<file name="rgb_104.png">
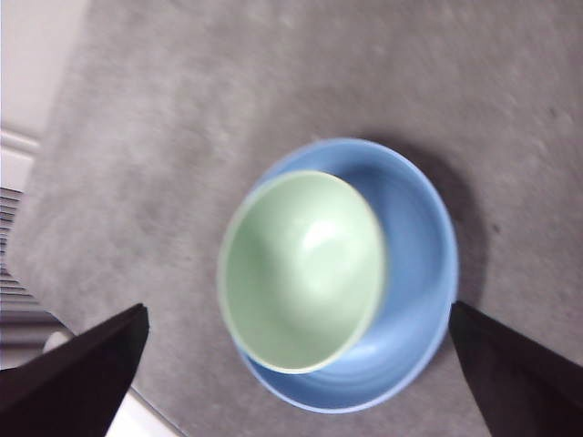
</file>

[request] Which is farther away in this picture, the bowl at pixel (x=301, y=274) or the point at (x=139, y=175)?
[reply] The point at (x=139, y=175).
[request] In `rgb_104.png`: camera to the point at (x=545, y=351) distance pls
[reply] About 0.090 m.
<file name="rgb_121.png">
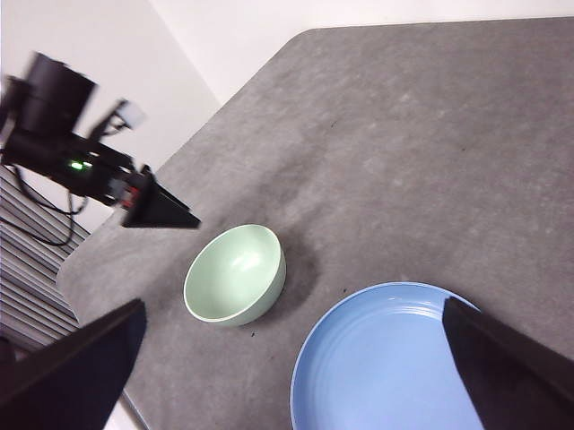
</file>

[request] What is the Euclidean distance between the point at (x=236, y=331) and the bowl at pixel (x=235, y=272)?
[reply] About 0.087 m.
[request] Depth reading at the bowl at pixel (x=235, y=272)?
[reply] About 0.557 m.
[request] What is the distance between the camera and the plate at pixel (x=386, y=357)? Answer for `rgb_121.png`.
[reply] About 0.391 m.
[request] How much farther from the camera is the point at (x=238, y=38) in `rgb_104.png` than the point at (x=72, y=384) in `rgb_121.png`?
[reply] 0.377 m.
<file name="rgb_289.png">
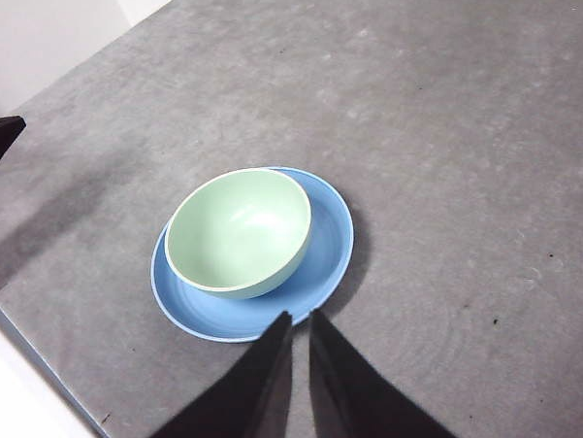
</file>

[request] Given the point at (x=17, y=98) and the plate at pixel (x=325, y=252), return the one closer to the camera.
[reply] The plate at pixel (x=325, y=252).
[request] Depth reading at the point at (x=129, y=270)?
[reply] About 0.468 m.
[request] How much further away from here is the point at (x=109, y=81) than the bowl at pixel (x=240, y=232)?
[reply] About 0.276 m.
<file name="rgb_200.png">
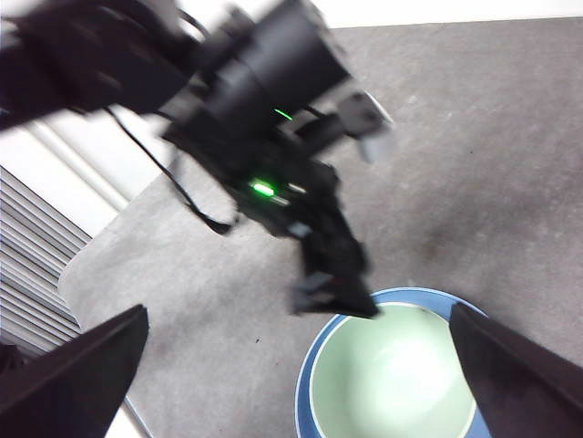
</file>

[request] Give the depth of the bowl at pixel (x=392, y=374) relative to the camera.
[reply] About 0.385 m.
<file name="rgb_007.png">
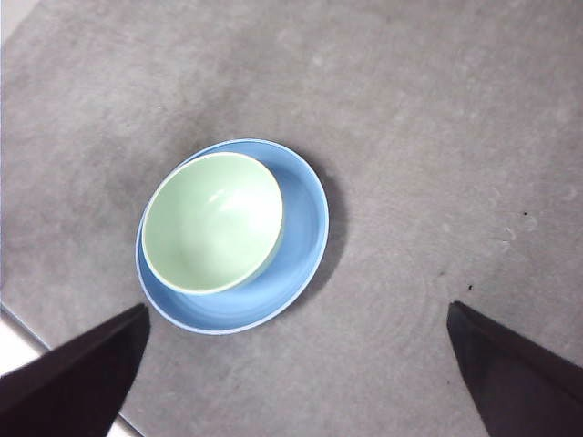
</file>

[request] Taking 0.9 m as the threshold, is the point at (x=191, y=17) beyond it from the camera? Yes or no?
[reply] No.
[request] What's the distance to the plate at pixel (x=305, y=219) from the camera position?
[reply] About 0.400 m.
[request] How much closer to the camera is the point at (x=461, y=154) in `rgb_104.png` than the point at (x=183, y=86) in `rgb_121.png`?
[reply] 1.220 m.
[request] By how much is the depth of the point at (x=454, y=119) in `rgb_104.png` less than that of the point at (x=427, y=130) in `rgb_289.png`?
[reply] 0.199 m.
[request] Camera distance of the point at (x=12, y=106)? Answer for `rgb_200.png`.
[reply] About 0.220 m.
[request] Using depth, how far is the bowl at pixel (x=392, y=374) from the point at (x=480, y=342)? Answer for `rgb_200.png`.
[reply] About 0.308 m.
